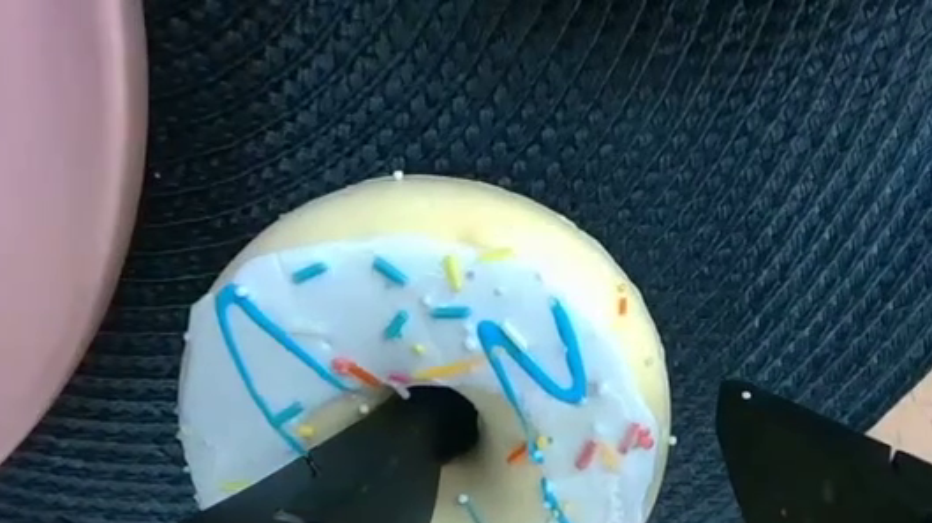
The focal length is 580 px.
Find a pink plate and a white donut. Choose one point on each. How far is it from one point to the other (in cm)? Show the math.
Pink plate: pixel (62, 58), depth ≈ 9.3 cm
White donut: pixel (423, 282), depth ≈ 7.9 cm
Gap across the image ≈ 7.3 cm
Depth gap = 9.3 − 7.9 = 1.4 cm
Distance = √(gap across the image² + depth gap²) = √(7.3² + 1.4²) = 7.4 cm
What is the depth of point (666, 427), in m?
0.090
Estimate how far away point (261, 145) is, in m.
0.103
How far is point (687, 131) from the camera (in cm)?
10.2
